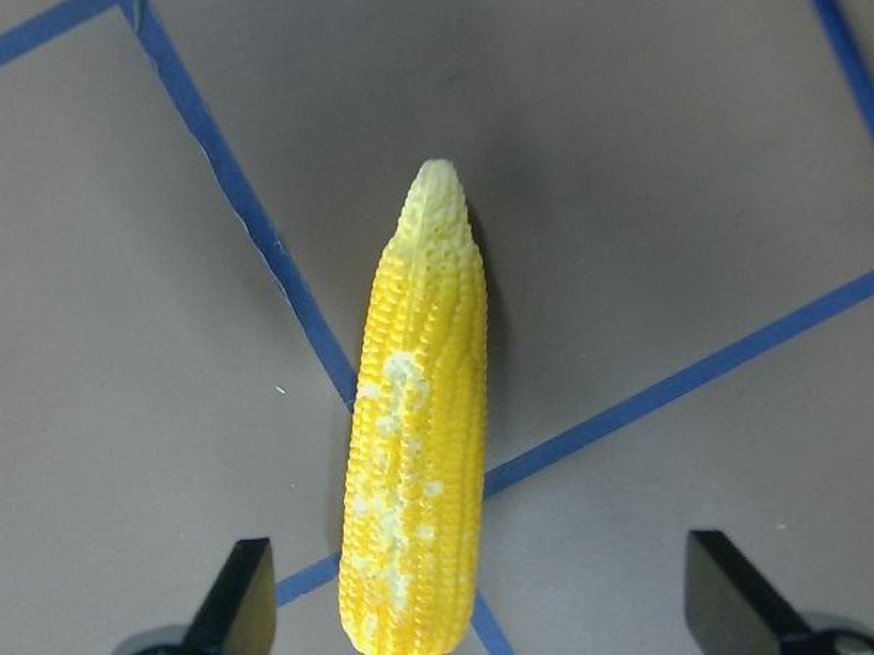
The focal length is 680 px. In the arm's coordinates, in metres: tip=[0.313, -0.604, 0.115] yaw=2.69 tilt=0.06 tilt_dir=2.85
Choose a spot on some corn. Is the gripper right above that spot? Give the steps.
Corn: at (412, 501)
Spot straight below the gripper: (449, 459)
Error right in the image ≈ -0.013 m
Error up in the image ≈ -0.013 m
Image right, in the arm's axes = (cos(yaw), sin(yaw)) = (cos(2.69), sin(2.69)) = (-0.900, 0.436)
Image up, in the arm's axes = (-sin(yaw), cos(yaw)) = (-0.436, -0.900)
Move = error right × image right + error up × image up = -0.013 × (-0.900, 0.436) + (-0.013) × (-0.436, -0.900) = (0.017, 0.006) m
Target = tip + move = (0.313, -0.604) + (0.017, 0.006) = (0.330, -0.598) m
Distance to move = √(0.017² + 0.006²) = 0.018 m
Lined up (within 0.02 m)? 0.018 < 0.02, so yes
